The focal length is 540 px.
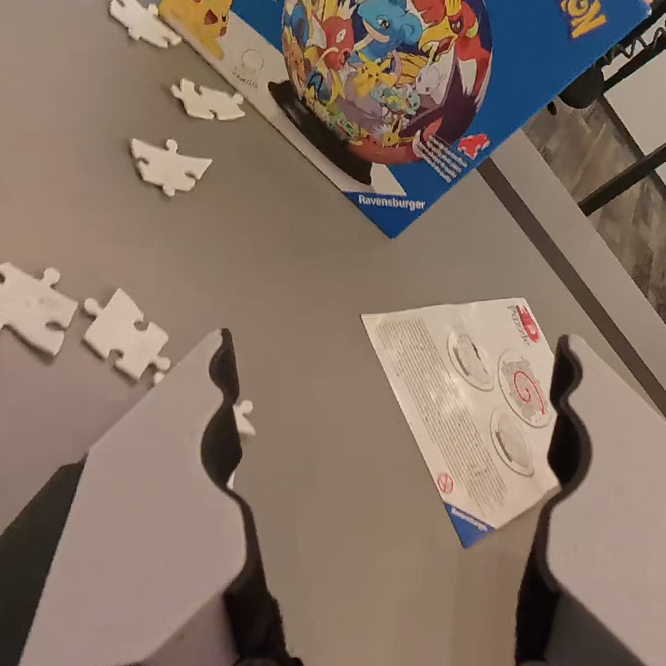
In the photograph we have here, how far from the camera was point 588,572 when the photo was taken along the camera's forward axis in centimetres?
6.5

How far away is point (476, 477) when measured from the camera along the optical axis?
321 mm

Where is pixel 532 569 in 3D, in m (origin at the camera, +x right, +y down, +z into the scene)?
(0.030, 0.036, 0.076)

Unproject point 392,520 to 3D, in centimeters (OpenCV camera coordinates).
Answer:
(3.2, 9.9, 27.0)

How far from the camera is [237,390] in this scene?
0.442ft

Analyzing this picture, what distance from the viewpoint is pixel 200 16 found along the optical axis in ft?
1.124

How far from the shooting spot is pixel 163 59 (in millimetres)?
339

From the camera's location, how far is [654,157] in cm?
180.7

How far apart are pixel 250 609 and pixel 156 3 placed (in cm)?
37.8

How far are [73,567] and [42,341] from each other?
0.162 m

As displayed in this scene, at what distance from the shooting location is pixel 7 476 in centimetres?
19.0

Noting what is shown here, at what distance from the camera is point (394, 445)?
0.974ft

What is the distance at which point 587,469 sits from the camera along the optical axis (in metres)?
0.082

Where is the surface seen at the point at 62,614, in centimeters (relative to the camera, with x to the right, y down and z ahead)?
(-3.2, 3.5, 6.7)
